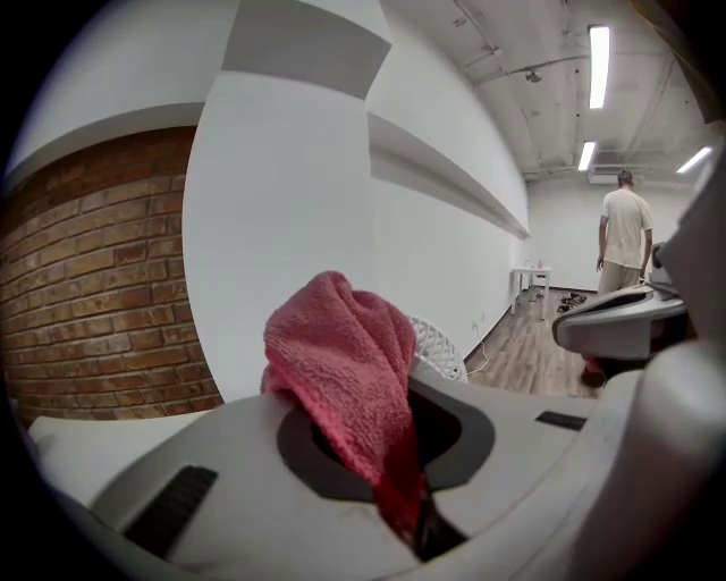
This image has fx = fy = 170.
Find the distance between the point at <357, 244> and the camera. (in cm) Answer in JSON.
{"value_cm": 39.6}
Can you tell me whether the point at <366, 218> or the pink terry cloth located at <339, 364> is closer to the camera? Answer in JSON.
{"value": "pink terry cloth located at <339, 364>"}
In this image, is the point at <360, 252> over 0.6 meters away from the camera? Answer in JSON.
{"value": false}
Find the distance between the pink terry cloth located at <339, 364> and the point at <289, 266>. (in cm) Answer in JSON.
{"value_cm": 29.2}
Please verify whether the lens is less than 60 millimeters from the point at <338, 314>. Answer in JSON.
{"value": false}
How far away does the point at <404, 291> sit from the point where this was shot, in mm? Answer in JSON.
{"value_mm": 771}
